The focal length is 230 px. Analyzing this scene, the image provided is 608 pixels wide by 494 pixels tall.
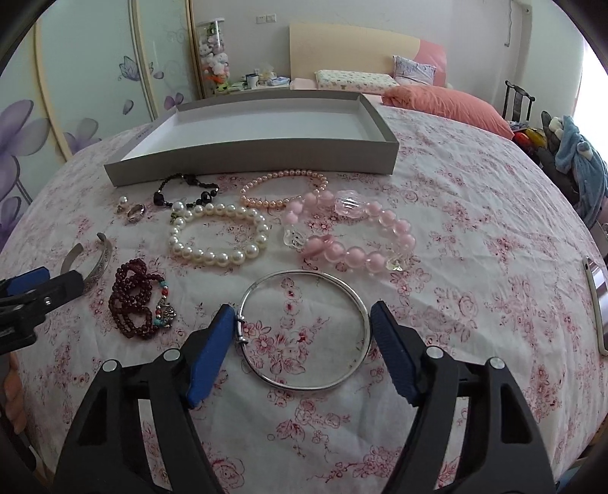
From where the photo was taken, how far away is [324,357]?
107mm

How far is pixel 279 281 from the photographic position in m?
0.136

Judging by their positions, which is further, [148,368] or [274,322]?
[274,322]

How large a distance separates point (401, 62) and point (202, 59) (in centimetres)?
171.5

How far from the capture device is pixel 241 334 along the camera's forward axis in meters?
0.113

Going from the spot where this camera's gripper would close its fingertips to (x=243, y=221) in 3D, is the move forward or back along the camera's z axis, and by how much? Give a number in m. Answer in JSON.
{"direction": "forward", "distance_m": 0.040}

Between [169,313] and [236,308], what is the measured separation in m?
0.043

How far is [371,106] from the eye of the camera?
0.258 m

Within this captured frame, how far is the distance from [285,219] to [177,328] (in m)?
0.103

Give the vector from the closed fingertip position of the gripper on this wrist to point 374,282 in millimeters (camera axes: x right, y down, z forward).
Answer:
(41, -15, 5)

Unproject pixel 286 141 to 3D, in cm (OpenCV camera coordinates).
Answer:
(-1.4, -8.8, 18.2)

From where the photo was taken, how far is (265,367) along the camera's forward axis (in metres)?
0.104

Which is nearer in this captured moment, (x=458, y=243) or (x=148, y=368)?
(x=148, y=368)

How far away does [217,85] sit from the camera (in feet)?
5.252

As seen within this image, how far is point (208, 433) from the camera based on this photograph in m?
0.079

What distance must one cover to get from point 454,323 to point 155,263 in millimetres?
201

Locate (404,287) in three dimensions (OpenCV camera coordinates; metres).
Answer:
(0.061, 0.025, 0.131)

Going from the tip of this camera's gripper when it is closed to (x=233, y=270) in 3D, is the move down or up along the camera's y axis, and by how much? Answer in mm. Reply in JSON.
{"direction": "up", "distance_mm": 22}

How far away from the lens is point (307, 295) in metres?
0.130

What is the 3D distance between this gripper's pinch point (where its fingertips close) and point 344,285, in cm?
2.6

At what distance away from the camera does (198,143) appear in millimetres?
262

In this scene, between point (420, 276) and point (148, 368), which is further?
point (420, 276)

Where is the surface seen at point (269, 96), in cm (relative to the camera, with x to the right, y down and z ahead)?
(-5.4, -24.2, 32.1)

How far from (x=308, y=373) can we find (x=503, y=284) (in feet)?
0.500

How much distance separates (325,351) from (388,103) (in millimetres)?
1509

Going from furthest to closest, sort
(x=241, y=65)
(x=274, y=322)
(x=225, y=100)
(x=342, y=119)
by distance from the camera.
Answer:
(x=241, y=65), (x=225, y=100), (x=342, y=119), (x=274, y=322)

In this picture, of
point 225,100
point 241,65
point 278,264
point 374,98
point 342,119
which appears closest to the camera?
point 278,264
